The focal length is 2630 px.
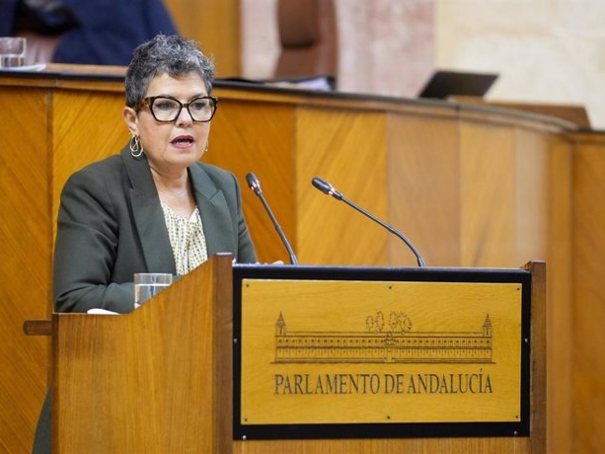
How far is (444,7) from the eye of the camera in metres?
15.6

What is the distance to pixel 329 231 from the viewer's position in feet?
28.8

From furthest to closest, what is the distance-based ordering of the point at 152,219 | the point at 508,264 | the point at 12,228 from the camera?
the point at 508,264 → the point at 12,228 → the point at 152,219

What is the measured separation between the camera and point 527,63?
1590 cm

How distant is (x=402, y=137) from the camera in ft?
30.6

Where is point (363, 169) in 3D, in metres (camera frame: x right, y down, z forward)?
(0.21, -0.20, 9.04)

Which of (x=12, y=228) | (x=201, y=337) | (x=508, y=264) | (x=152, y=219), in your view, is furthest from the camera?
(x=508, y=264)

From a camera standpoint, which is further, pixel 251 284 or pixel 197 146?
pixel 197 146

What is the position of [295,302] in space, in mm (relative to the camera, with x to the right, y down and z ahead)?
(-13, 140, 4863)

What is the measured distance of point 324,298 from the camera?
4.89 metres

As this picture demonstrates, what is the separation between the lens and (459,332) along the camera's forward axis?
16.5ft

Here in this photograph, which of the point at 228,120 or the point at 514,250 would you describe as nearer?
the point at 228,120

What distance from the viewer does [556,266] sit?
36.3ft

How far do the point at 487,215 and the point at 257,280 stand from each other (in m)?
5.39

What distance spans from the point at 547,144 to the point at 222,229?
4.94 m

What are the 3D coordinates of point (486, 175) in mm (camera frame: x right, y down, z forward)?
(708, -200, 10145)

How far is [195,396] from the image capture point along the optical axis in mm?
4812

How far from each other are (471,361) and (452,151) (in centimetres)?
484

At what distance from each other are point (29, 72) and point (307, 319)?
274 centimetres

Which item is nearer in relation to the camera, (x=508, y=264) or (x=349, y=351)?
(x=349, y=351)

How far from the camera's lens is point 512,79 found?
1587 cm

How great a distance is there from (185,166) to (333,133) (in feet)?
8.80

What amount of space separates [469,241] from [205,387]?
523cm
